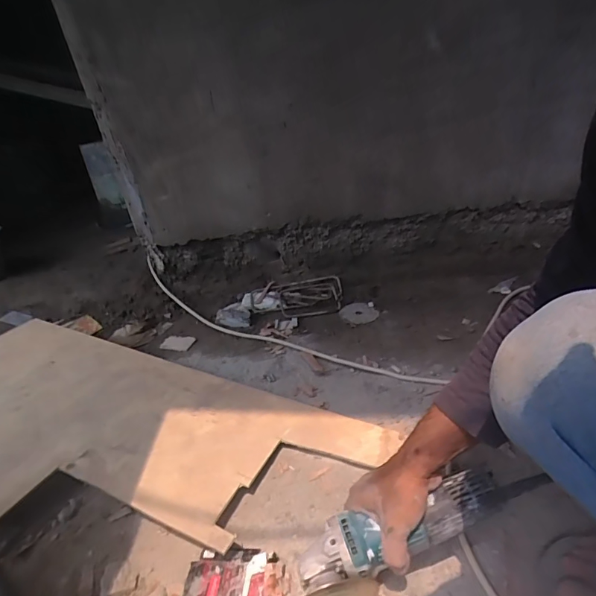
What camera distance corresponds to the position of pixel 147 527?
2.013ft

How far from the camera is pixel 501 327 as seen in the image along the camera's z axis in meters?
0.437

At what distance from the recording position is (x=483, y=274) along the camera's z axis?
1075mm

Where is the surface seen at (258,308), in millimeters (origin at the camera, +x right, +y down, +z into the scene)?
(-106, 29, 1106)

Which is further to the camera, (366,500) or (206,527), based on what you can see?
(206,527)

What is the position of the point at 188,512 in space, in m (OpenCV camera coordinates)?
(-0.153, 0.302, 0.584)

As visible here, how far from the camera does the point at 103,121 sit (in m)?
1.044

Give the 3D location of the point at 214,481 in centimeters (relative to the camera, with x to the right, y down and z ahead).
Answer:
(-12.7, 27.7, 62.8)

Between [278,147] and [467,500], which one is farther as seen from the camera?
[278,147]

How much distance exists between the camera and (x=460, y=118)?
912 mm

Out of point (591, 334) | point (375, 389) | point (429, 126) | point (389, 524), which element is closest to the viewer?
point (591, 334)

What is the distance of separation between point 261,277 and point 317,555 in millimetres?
823

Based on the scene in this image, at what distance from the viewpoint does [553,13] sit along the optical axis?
0.795m

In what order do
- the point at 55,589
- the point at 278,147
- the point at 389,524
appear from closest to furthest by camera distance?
1. the point at 389,524
2. the point at 55,589
3. the point at 278,147

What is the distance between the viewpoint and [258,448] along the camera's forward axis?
2.245ft

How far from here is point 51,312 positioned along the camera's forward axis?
1.275 metres

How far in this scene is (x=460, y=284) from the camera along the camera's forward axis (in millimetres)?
1058

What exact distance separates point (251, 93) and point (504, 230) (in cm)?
69.1

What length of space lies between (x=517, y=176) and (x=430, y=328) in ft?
1.342

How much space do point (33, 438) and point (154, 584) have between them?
0.361 metres

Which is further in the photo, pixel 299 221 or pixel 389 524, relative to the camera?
pixel 299 221

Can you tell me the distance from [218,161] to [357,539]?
863 millimetres

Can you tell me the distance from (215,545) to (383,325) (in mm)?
595
